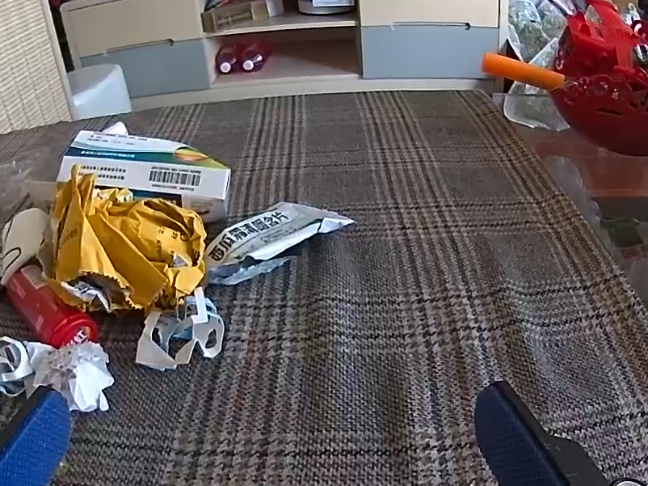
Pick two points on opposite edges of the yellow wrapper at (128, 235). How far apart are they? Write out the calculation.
Actual size ≈ 7.0 cm
Edges: (103, 305), (143, 198)
Size in the image = √((143 - 103)² + (305 - 198)²) = 114 px
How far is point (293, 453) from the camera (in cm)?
22.7
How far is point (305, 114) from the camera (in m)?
0.550
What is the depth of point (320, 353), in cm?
27.4
